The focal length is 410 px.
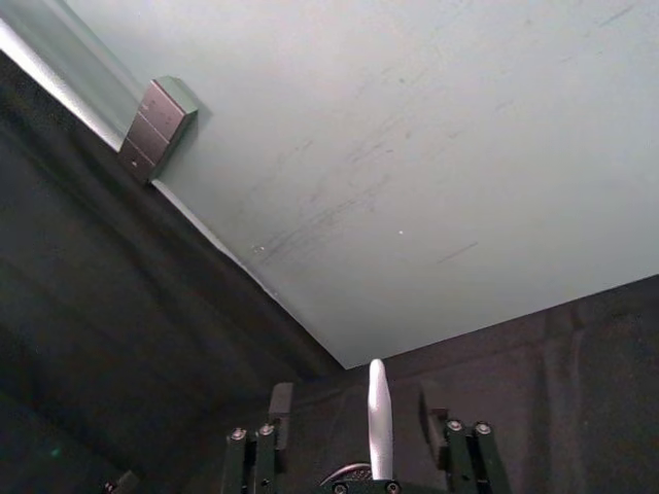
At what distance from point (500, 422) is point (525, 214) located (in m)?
0.419

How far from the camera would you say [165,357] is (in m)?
0.940

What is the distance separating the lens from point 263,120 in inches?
29.78

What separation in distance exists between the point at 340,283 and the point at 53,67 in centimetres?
80.2

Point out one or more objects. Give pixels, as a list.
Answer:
- spoon handle [378,417]

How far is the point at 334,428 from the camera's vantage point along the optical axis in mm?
482

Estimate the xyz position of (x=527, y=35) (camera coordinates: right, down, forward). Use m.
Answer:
(0.257, -0.274, 0.519)

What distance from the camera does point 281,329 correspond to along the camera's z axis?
3.329ft

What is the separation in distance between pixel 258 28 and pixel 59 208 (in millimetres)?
598

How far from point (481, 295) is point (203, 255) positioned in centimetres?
63.2

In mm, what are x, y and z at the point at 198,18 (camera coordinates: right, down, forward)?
(-224, -394, 689)

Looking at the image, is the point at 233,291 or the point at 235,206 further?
the point at 233,291

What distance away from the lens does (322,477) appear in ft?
1.433

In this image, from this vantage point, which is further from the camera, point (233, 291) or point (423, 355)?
point (233, 291)

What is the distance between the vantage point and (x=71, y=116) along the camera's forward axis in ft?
3.020

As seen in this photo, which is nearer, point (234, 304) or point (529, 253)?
point (529, 253)

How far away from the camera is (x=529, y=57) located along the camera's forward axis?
53.1cm

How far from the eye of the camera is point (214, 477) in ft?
2.014
